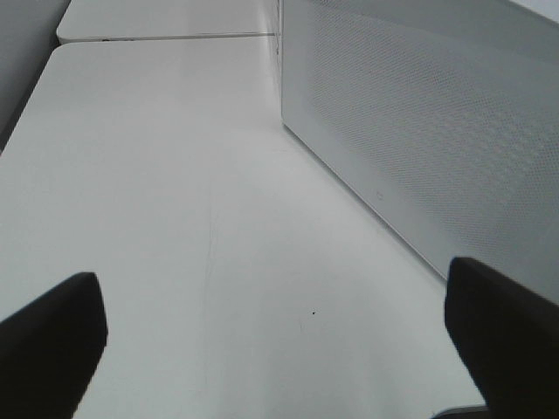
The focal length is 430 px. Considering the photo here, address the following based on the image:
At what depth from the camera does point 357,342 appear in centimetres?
36.8

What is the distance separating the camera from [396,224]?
0.433 meters

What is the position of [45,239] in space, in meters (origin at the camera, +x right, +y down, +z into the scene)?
(-0.235, 0.050, 0.441)

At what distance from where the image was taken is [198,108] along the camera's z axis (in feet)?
1.902

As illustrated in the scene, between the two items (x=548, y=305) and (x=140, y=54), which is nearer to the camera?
(x=548, y=305)

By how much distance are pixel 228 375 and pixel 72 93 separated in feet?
1.480

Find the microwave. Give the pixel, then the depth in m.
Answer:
(419,114), 0.342 m

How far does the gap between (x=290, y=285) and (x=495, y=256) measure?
6.89 inches

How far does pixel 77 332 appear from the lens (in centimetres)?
10.5

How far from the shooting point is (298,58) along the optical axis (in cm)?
45.2

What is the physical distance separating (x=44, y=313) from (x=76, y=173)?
1.479 ft

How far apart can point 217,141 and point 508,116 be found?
342 millimetres

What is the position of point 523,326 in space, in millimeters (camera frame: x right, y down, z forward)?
(50, 28, 89)

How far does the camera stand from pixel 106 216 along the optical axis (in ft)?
1.512

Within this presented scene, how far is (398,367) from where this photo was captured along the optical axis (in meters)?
0.354

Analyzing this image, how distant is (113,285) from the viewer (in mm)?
406

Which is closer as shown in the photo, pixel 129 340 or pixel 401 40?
pixel 401 40

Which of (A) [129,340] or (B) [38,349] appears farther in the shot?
(A) [129,340]
